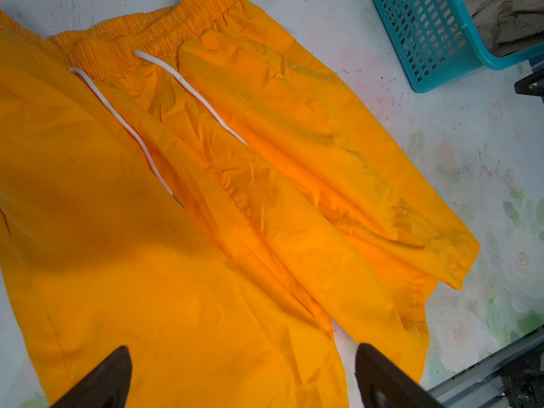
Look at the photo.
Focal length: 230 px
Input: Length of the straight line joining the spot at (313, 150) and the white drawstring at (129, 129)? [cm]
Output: 21.4 centimeters
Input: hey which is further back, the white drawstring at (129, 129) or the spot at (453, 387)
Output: The spot at (453, 387)
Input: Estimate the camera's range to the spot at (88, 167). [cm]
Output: 19.3 centimeters
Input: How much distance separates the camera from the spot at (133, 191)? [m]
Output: 0.206 meters
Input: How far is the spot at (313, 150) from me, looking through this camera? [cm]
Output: 29.9 centimeters
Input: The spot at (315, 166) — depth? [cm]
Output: 30.2 centimeters
